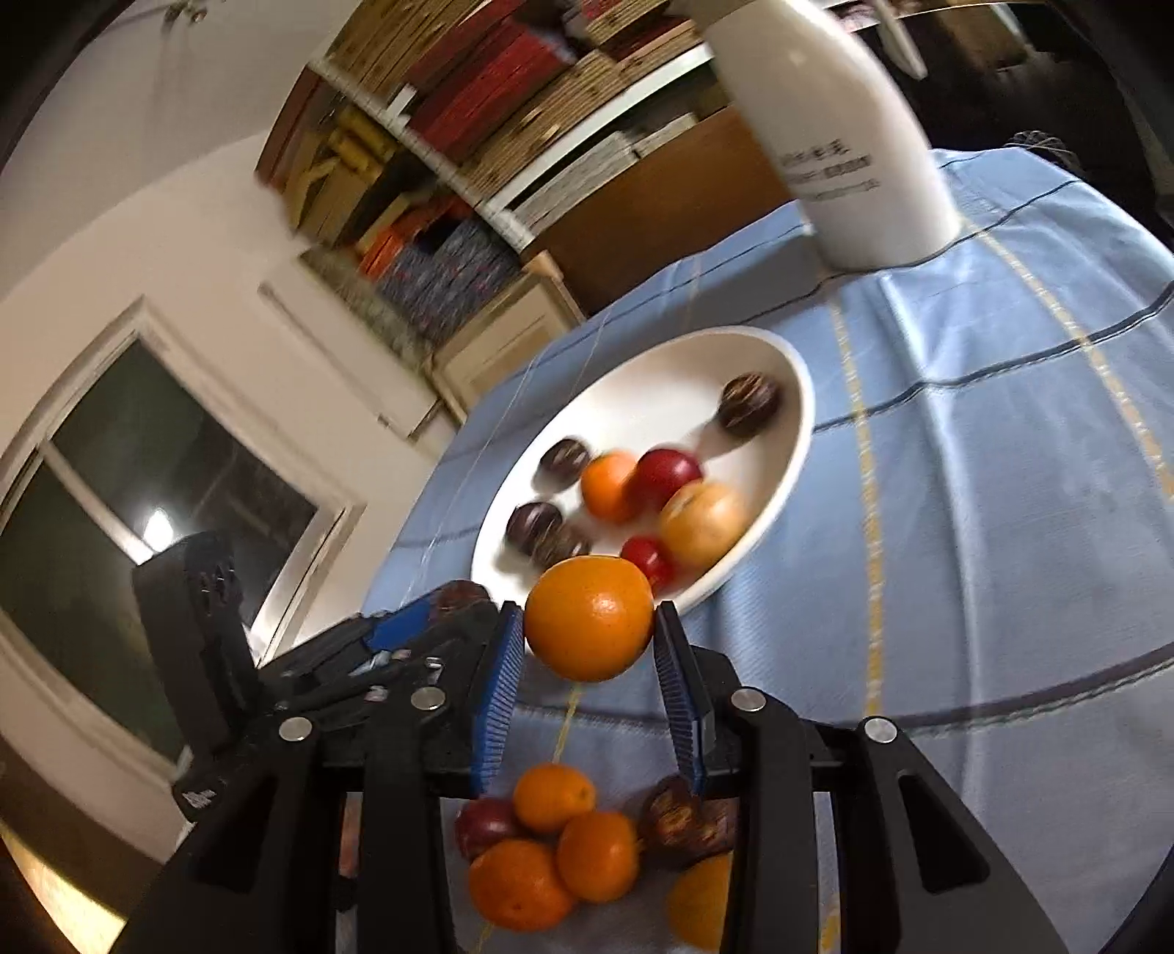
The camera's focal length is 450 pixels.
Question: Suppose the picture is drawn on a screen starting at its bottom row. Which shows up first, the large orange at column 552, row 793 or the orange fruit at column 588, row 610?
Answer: the large orange

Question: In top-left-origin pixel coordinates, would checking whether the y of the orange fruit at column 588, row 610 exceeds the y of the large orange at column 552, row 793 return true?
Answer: no

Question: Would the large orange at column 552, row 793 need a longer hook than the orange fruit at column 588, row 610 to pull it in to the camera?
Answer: yes

